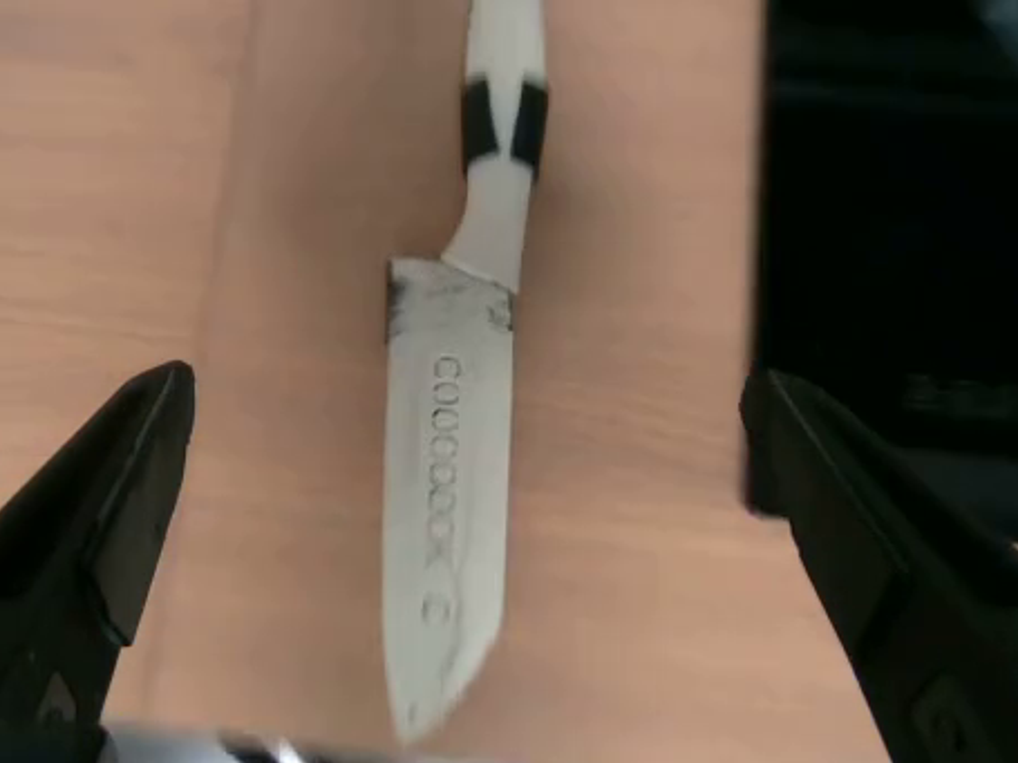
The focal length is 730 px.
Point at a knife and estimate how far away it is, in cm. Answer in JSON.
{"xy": [457, 484], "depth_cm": 24.7}
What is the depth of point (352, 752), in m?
0.247
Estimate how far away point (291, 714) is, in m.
0.249
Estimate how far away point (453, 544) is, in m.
0.245
